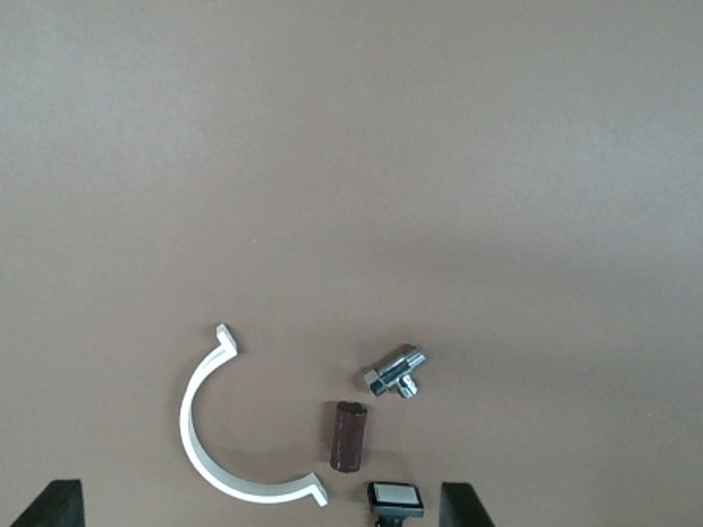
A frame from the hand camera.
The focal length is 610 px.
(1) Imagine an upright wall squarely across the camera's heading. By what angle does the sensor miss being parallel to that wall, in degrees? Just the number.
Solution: 78
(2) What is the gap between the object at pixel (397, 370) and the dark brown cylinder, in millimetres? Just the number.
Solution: 18
